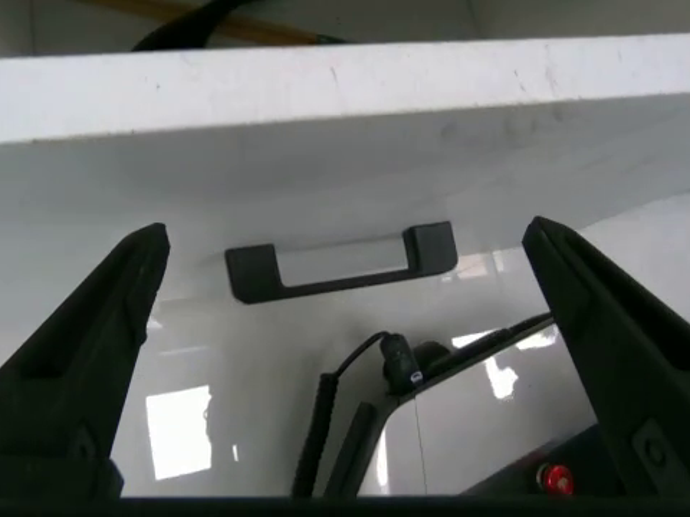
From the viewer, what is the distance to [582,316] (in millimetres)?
102

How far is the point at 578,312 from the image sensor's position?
10.4 centimetres

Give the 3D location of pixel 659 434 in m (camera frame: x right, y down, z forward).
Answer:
(0.053, 0.030, 0.081)

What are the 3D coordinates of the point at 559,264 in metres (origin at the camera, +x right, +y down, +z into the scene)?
(0.050, 0.001, 0.111)

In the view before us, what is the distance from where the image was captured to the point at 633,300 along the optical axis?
9.6cm

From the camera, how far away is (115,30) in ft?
0.93

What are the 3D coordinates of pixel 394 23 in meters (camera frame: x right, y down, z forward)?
(0.034, -0.165, 0.330)

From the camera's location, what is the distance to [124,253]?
0.354 feet

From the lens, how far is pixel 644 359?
84mm

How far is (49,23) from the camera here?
0.900ft

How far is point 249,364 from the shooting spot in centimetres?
63.1

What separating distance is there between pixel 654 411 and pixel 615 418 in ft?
0.04

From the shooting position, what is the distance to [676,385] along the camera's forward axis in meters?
0.08
